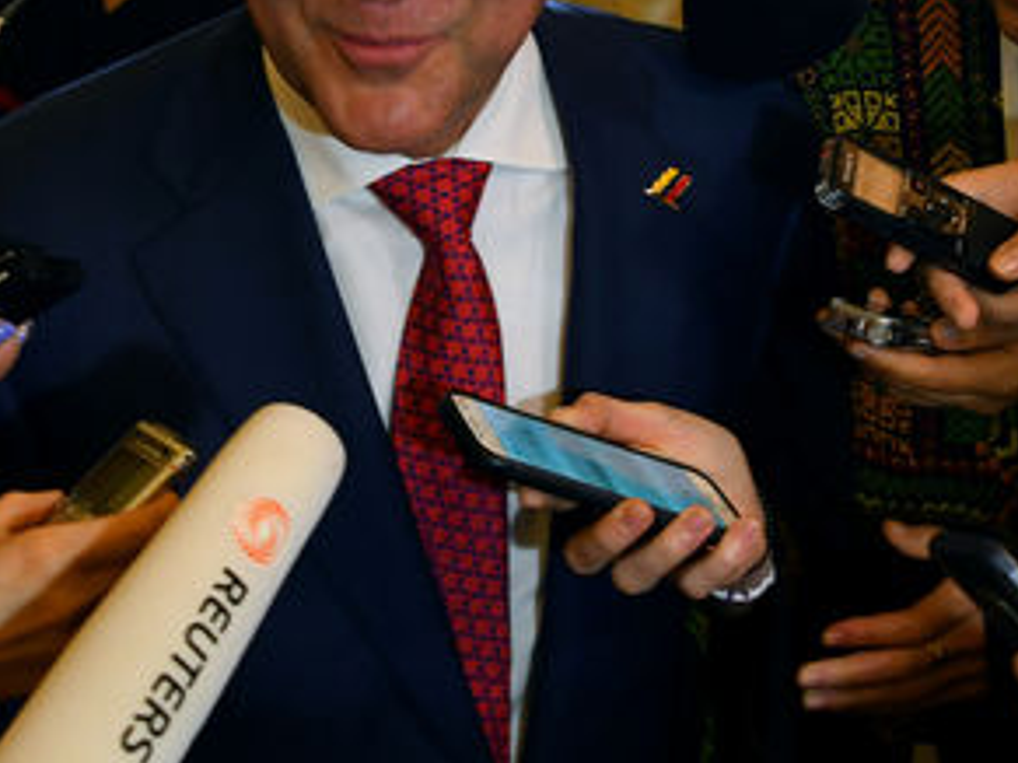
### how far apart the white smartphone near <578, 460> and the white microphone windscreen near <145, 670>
8.7 inches.

